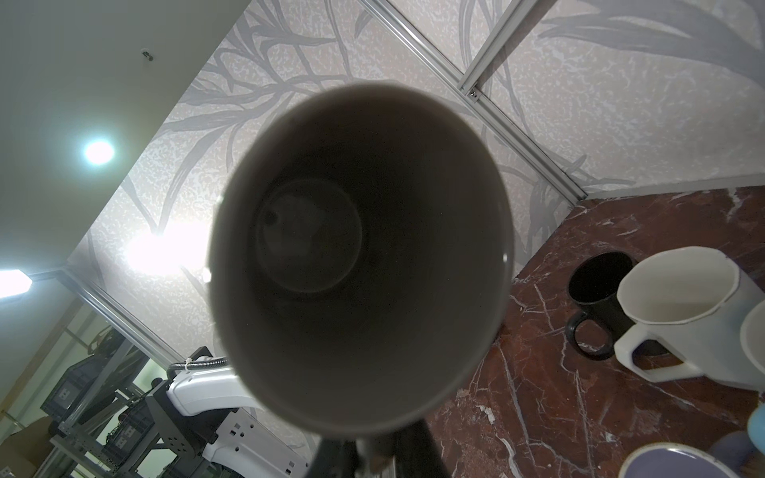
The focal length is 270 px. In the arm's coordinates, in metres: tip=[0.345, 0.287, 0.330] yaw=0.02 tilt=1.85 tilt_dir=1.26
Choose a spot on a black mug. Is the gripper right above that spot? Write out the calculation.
Black mug: at (600, 286)
Spot straight below the gripper: below the picture
Gap right in the picture ≈ 0.201 m
Gap up in the picture ≈ 0.277 m
Picture right, in the arm's axes = (cos(yaw), sin(yaw)) = (cos(0.02), sin(0.02)) = (1.000, 0.020)
Picture up, in the arm's axes = (-sin(yaw), cos(yaw)) = (-0.020, 1.000)
Move = gap right × picture right + gap up × picture up = 0.201 × (1.000, 0.020) + 0.277 × (-0.020, 1.000) = (0.195, 0.281) m
Goal = tip + move = (0.345, 0.287) + (0.195, 0.281) = (0.540, 0.568) m
Distance to move = √(0.195² + 0.281²) = 0.342 m
Lined up (within 0.02 m)? 0.342 ≥ 0.02, so no
